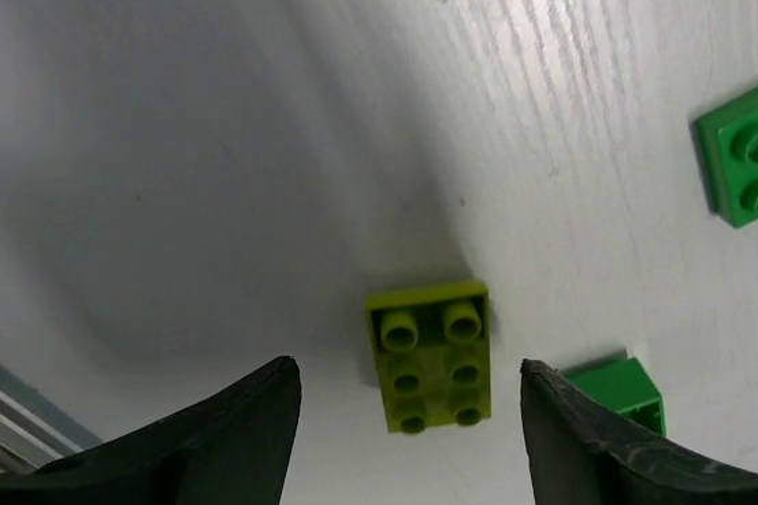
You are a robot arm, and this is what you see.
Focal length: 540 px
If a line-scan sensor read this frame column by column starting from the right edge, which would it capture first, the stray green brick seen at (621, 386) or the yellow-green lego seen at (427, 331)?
The stray green brick
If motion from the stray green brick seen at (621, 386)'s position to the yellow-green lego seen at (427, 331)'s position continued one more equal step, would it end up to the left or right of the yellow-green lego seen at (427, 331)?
Left
